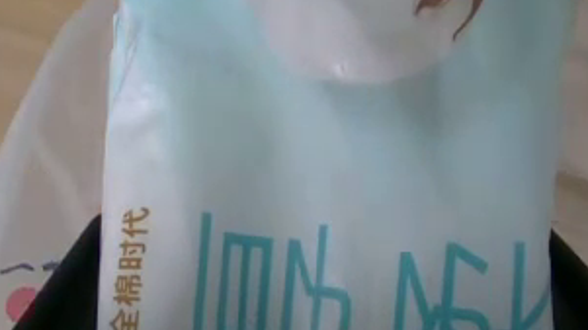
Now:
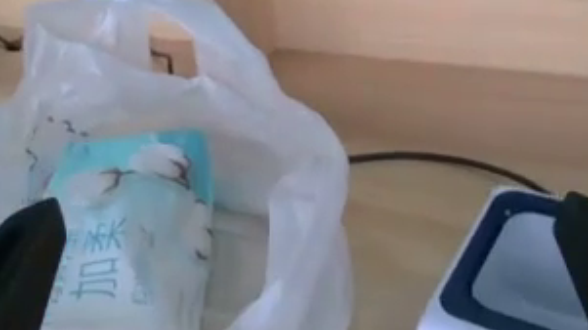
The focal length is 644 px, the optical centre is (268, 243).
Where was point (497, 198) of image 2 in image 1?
out of view
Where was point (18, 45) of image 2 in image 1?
out of view
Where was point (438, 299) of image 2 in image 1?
out of view
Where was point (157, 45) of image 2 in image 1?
out of view
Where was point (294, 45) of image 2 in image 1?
out of view
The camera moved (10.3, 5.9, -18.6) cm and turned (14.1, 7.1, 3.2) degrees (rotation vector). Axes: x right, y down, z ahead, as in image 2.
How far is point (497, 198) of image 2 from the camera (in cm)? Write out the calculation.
Match in image 1: out of view, so can't triangulate
Estimated depth ≈ 33.7 cm
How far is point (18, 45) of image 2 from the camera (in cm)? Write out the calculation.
Match in image 1: out of view, so can't triangulate
Estimated depth ≈ 83.6 cm
